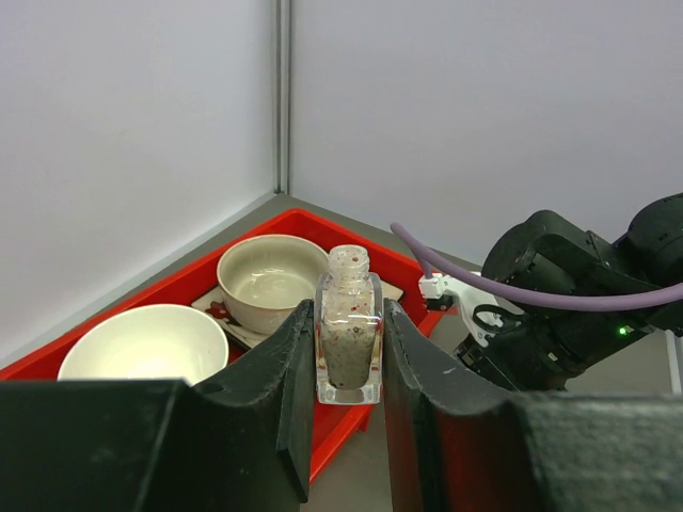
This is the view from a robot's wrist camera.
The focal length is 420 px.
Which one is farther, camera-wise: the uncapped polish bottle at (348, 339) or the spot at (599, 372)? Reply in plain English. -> It would be the spot at (599, 372).
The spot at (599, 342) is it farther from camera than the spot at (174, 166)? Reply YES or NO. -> NO
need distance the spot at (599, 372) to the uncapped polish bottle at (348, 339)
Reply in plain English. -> Close to 562 mm.
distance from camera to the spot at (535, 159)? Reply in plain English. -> Somewhere near 631 mm.
